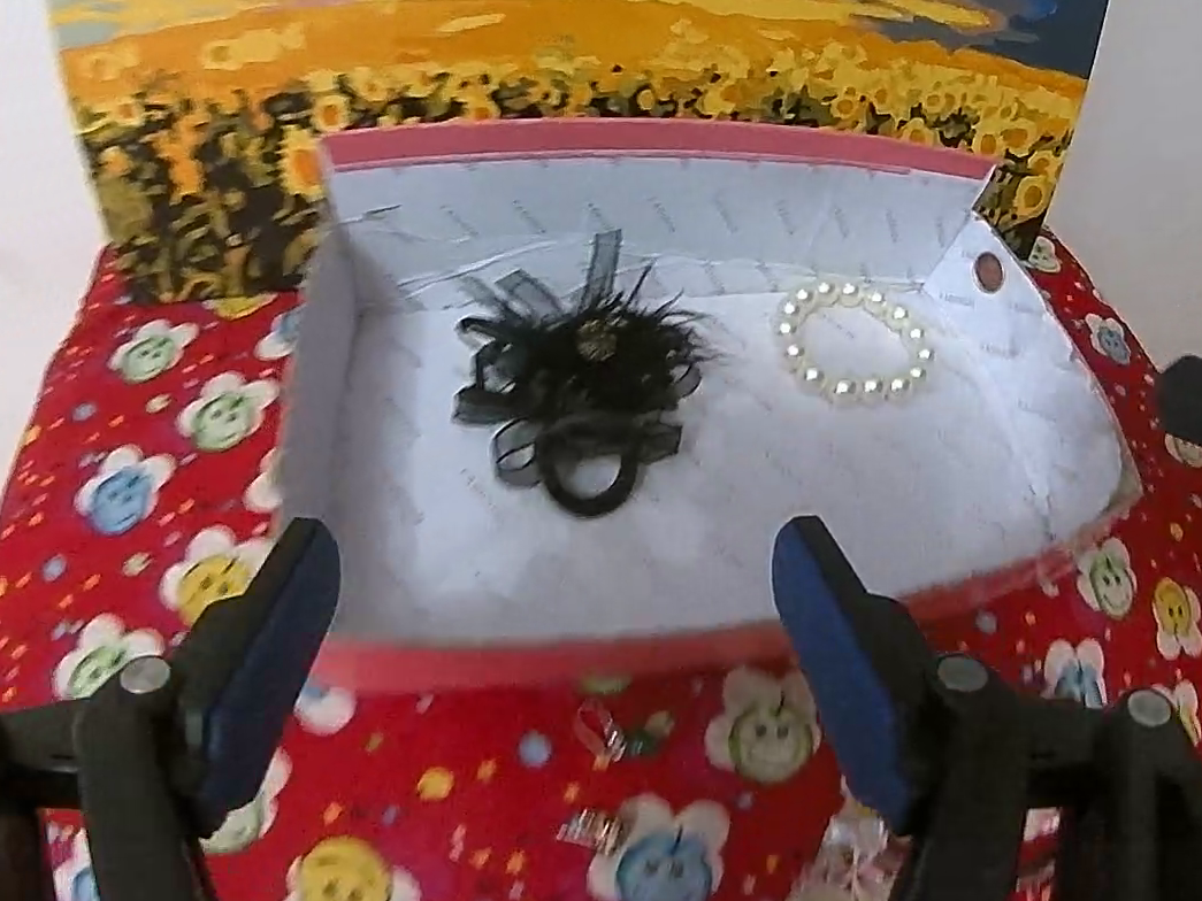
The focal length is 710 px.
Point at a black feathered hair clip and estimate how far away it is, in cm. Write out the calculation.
Location: (577, 378)
Opposite edges: (490, 454), (642, 297)
Apparent span = √((642 - 490)² + (454 - 297)²) = 219 px
Real span ≈ 7.4 cm
Depth = focal length · real span / apparent span = 710 · 7.4 / 219 = 24.0 cm
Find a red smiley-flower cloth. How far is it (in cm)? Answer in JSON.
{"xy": [123, 493], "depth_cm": 22.7}
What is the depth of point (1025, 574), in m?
0.179
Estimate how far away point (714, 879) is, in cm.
15.1
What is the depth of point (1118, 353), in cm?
29.6
